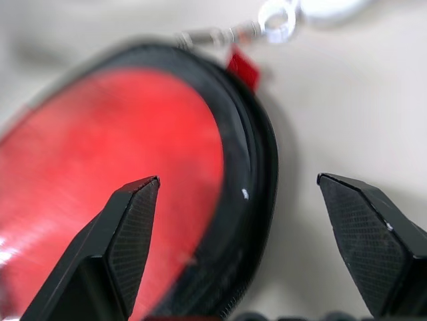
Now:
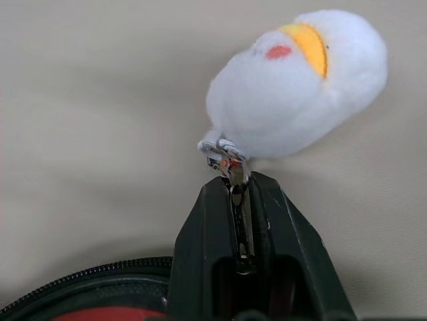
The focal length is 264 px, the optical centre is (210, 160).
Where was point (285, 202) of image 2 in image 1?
on the gripper
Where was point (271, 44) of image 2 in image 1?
out of view
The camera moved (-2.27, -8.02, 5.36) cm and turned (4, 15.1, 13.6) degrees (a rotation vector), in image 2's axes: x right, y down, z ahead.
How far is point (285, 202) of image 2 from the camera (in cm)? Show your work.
Match in image 1: it moves with the camera, so can't triangulate
Depth ≈ 7.4 cm
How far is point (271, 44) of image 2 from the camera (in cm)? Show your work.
Match in image 1: out of view, so can't triangulate
Depth ≈ 7.9 cm
